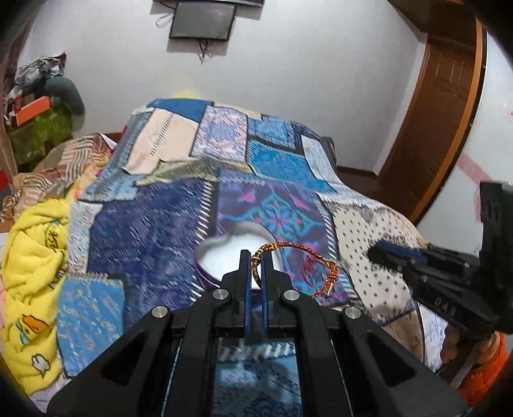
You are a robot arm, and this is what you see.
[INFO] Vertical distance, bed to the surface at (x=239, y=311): 126 millimeters
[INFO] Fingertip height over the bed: 96 millimeters
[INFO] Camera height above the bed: 207 millimeters
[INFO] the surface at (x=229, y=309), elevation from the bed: 125 millimeters
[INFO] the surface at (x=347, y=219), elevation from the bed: 0 millimeters
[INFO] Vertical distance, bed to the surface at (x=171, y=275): 0 millimeters
